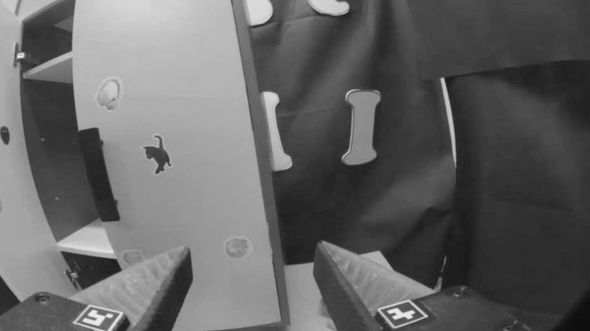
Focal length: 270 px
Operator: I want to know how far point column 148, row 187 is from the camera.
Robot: 14.4 inches or so.
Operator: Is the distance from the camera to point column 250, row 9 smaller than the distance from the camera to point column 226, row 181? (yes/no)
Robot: no
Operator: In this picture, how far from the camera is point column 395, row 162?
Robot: Its depth is about 37.6 inches.
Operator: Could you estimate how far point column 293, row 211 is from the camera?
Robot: Somewhere near 38.9 inches.
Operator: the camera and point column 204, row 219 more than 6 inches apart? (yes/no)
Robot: yes
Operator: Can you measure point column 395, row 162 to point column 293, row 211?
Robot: Approximately 17.0 inches.
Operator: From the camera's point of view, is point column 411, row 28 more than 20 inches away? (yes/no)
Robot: yes
